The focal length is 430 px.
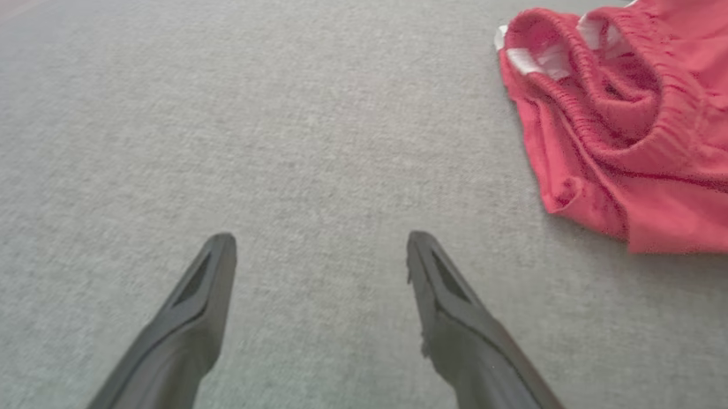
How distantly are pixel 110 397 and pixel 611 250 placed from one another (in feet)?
0.547

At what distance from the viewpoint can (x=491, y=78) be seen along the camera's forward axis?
0.237 meters

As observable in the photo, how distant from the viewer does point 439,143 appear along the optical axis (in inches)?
7.70

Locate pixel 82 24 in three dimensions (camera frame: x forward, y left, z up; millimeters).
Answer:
(263, 184, 119)

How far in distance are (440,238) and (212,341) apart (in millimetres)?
100

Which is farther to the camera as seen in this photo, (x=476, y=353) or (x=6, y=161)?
(x=6, y=161)

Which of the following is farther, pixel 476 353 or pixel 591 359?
pixel 591 359

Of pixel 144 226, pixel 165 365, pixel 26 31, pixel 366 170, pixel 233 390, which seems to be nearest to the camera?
pixel 165 365

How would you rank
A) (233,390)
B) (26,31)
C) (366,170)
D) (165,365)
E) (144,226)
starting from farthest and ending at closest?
(26,31), (366,170), (144,226), (233,390), (165,365)

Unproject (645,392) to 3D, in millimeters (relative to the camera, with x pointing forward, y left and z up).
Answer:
(134, -84, -57)

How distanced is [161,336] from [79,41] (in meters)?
0.251

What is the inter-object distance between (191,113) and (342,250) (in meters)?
0.103

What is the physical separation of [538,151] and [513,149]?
10 mm

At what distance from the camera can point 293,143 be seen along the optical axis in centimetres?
18.7

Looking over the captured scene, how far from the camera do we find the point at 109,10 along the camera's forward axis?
0.279 meters

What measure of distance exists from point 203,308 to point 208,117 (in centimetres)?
13.8

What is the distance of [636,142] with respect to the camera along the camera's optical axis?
0.575 feet

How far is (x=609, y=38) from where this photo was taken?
0.209 m

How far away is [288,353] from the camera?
0.428 ft

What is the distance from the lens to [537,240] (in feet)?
0.543

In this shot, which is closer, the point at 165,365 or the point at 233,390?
the point at 165,365

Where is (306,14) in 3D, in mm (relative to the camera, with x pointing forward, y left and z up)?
(281, 38, 125)

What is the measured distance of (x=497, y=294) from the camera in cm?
14.9
